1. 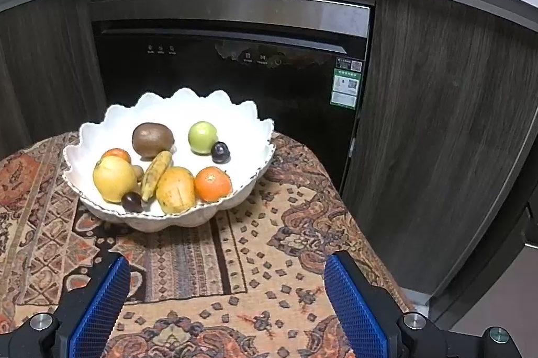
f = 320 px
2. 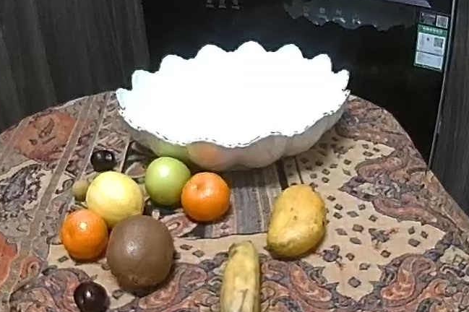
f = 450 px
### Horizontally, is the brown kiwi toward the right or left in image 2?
Left

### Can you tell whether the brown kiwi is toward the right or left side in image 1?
Left

